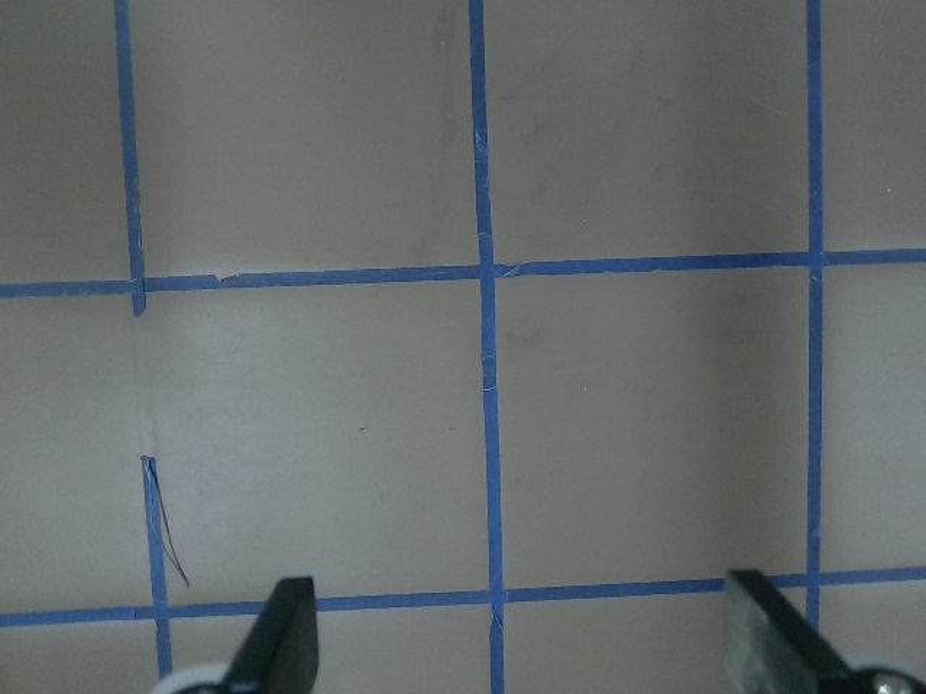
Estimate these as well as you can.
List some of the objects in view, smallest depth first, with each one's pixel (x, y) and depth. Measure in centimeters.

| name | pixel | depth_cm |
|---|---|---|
| blue tape | [74, 288] | 47.1 |
| blue tape | [854, 258] | 48.6 |
| blue tape | [152, 506] | 48.6 |
| blue tape | [78, 616] | 49.1 |
| blue tape | [240, 607] | 49.5 |
| blue tape | [449, 599] | 49.9 |
| blue tape | [711, 584] | 50.4 |
| blue tape | [850, 577] | 50.7 |

